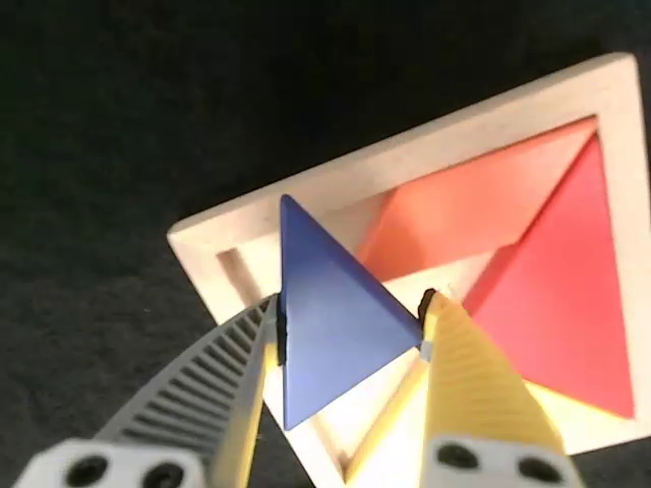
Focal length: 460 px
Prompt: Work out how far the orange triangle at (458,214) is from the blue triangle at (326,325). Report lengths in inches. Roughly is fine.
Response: 2 inches

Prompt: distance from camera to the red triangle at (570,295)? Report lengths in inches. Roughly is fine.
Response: 5 inches

